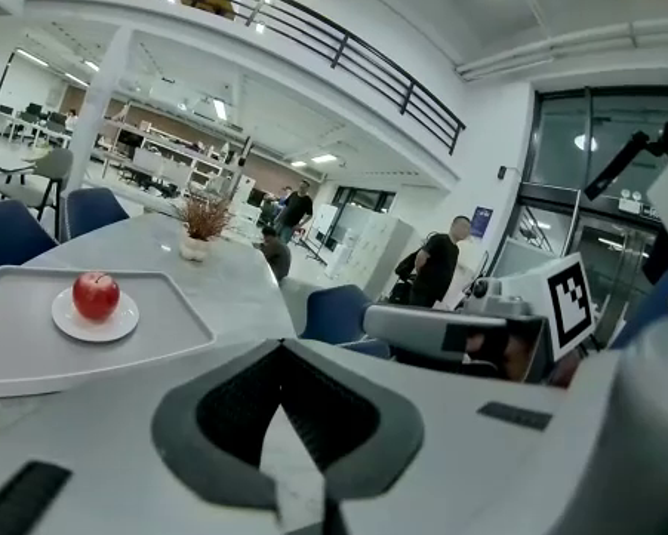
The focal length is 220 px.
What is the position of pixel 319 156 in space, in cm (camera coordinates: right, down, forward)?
(-26.0, -251.9, 472.2)

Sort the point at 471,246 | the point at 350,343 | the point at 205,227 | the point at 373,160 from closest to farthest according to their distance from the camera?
the point at 205,227
the point at 350,343
the point at 471,246
the point at 373,160

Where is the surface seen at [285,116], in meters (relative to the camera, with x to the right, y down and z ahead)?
(-0.831, -2.918, 3.654)

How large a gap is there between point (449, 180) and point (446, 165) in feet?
0.98

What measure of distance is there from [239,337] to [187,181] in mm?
2531

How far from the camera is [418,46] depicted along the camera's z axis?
286.2 centimetres

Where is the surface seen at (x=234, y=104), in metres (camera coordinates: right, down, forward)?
(-1.810, -3.193, 3.359)

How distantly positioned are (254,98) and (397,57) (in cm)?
262.1

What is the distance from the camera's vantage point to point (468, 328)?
15.3cm

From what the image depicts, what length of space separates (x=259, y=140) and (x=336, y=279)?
369.9 centimetres

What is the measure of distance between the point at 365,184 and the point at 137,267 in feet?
18.15

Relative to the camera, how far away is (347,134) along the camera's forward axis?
357.0cm

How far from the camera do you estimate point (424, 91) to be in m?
3.10

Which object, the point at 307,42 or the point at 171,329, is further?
the point at 307,42

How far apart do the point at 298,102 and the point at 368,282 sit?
11.080ft

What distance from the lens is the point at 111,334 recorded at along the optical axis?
0.26 m

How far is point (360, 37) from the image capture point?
2436 mm

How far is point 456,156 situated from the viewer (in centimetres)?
379.8

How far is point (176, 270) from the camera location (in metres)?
0.56

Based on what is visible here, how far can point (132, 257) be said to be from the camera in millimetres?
475

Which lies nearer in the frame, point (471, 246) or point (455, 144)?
point (471, 246)

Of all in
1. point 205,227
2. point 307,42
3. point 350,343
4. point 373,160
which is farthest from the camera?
point 373,160

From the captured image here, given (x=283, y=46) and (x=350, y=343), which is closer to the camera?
(x=350, y=343)
